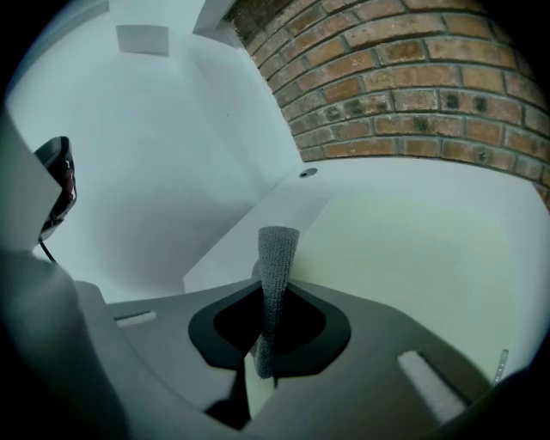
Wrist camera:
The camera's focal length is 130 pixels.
The spot at (210, 189) or the cloth seen at (276, 257), which one's closer?
Answer:
cloth seen at (276, 257)
Does the spot at (312, 157) fall at a range of less than 40 cm from the camera? Write 1 for yes and 0 for no.
Answer:
0
Camera distance of the spot at (169, 183)? Give it in centimeters. A rough figure will do. Digits only.
Answer:
34
which one is more distant the spot at (210, 262) or the spot at (285, 175)
Answer:
spot at (285, 175)
The spot at (201, 113) is how far from the camera? Give it in centimeters. A rough figure will do. Digits only.
Answer:
30
